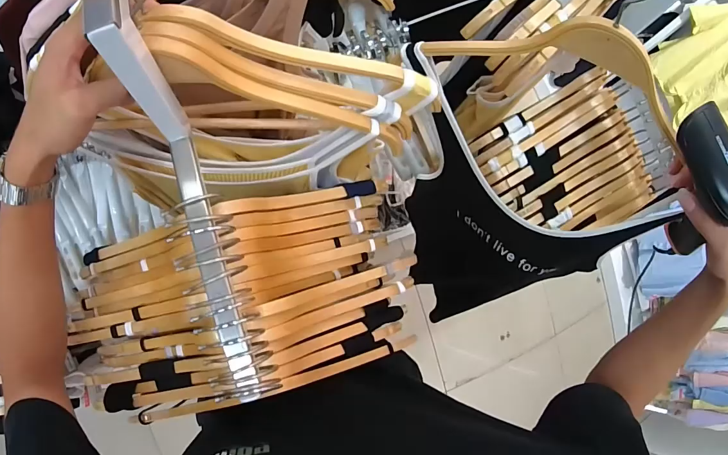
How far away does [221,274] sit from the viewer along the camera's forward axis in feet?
0.881

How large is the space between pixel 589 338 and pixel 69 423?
1.853 m

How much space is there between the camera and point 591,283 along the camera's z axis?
1594 millimetres

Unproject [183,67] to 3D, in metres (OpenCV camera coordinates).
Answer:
(-0.122, -0.113, 0.238)

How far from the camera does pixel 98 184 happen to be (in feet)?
1.921

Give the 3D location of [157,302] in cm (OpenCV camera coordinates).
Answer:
(-20.4, 7.7, 35.1)

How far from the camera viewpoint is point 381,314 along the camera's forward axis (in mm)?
468

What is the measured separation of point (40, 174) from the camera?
0.704ft

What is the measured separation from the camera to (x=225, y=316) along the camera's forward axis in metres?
0.265

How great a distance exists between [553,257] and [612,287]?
56.87 inches

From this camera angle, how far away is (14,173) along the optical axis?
0.649 ft

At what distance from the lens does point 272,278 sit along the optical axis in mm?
373

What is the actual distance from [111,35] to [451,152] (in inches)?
15.02

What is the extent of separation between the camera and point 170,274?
0.359 m

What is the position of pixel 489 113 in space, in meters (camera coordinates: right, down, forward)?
(0.199, -0.172, 0.570)
